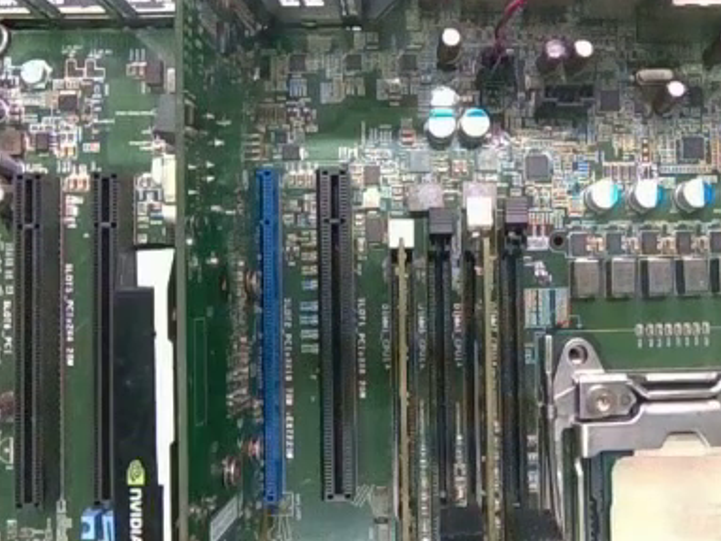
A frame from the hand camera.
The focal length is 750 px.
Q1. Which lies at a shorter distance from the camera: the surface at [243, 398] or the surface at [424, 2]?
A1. The surface at [243, 398].

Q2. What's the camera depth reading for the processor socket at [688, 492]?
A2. 197 millimeters.

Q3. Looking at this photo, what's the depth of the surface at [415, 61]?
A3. 213 millimeters.

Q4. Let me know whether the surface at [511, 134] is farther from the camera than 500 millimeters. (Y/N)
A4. N.

